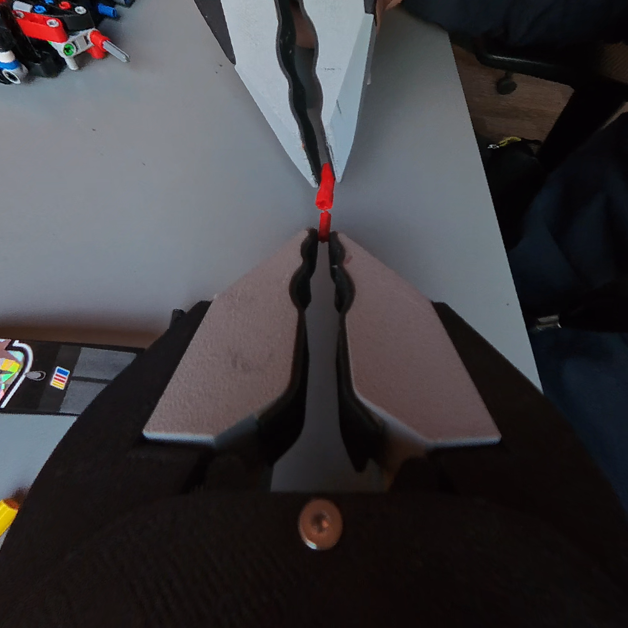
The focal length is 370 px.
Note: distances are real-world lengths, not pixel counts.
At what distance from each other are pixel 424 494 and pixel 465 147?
223 millimetres

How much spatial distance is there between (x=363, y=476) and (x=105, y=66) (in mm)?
249

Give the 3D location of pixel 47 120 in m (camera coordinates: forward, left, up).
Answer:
(0.180, 0.136, 0.100)

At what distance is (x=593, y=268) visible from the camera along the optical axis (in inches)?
7.89

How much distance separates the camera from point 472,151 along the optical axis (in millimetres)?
217

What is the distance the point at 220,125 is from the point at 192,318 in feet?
0.49

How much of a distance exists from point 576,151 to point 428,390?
27.8 centimetres

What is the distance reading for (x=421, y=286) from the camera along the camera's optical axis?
0.18 m

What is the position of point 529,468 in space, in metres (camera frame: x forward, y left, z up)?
(0.063, -0.035, -0.025)

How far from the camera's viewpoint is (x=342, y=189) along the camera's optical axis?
0.20 meters

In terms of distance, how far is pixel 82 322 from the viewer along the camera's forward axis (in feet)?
0.51

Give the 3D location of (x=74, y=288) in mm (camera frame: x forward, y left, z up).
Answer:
(159, 102, 12)

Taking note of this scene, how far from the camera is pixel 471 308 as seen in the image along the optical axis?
18.5cm

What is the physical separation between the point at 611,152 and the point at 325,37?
7.69 inches

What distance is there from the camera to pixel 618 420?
7.30 inches

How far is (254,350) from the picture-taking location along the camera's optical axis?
8.3cm

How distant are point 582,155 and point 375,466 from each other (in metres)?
0.25

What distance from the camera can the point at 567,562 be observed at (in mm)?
51
